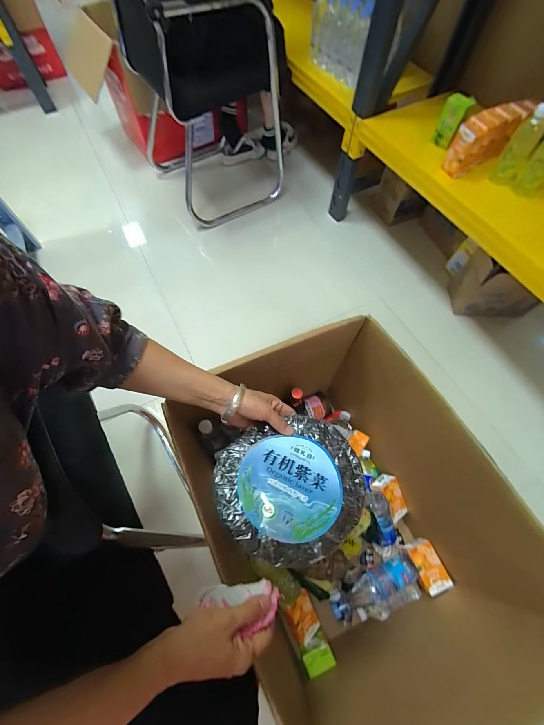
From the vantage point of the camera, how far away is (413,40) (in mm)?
993

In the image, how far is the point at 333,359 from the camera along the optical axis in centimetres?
72.0

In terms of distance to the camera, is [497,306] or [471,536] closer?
[471,536]

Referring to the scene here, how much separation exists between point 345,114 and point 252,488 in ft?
4.475

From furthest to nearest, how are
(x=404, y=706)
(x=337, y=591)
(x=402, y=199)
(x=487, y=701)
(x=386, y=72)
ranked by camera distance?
(x=402, y=199) > (x=386, y=72) > (x=337, y=591) > (x=404, y=706) > (x=487, y=701)

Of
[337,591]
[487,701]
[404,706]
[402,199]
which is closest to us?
[487,701]

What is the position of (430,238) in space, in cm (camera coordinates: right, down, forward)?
(65.8, -50.3, 127.7)

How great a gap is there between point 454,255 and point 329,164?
2.492 feet

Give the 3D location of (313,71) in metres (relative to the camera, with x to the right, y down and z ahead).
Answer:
(0.153, -1.121, 1.228)

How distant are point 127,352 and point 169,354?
0.058 metres

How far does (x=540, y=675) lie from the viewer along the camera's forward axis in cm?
37.1

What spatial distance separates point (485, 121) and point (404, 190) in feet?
1.252

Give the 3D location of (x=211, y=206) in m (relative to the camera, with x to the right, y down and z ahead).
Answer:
(-0.294, -0.715, 1.382)

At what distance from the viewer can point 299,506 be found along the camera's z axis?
0.354 m

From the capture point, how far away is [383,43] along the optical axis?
98.5 centimetres

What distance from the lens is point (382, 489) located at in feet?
2.393

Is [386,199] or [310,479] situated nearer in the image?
[310,479]

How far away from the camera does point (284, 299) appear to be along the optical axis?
6.170ft

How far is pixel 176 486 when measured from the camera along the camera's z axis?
86.5 cm

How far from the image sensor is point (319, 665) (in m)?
0.553

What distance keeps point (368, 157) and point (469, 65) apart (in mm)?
411

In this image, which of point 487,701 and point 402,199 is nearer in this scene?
point 487,701

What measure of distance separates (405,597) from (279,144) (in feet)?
6.273
